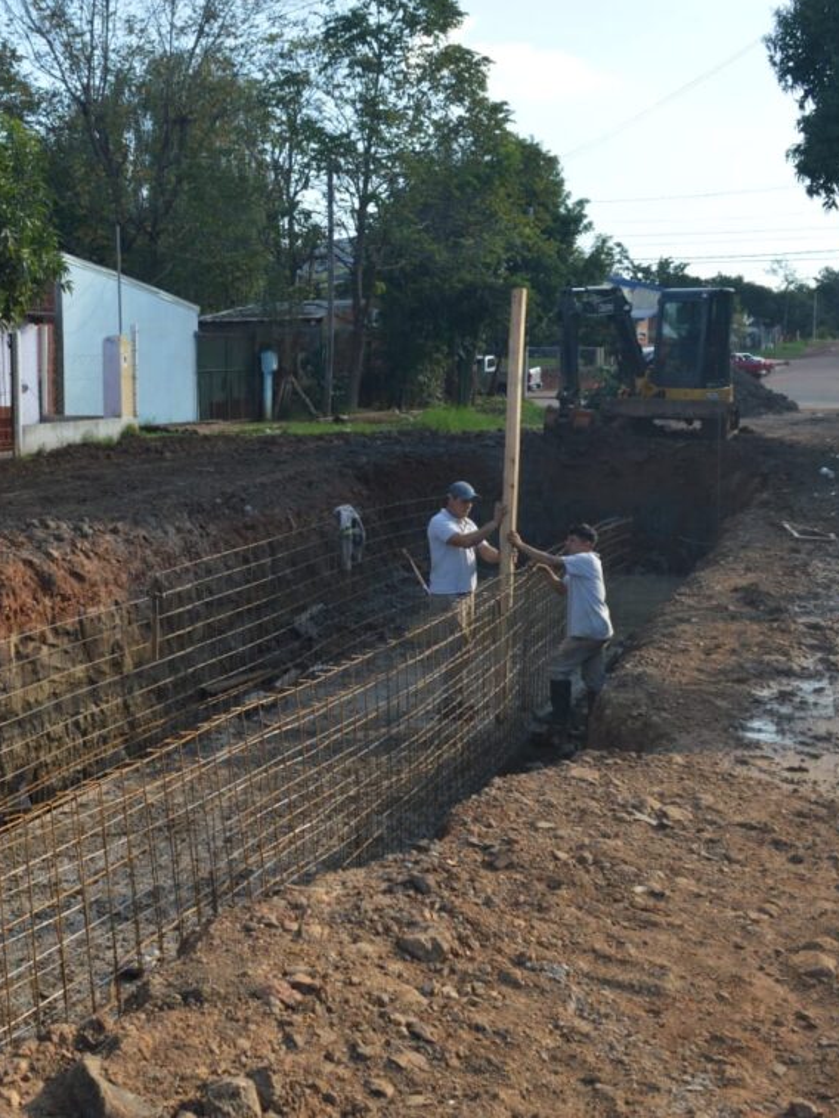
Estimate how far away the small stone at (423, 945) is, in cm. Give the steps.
Edges: (395, 943), (450, 950)
Physical size: about 18.3 cm
Apparent size = sqrt((450 - 395)^2 + (950 - 943)^2) = 55 px
Focal length: about 1360 px
Distance from the camera = focal length * physical size / apparent size = 1360 * 18.3 / 55 = 452.5 cm
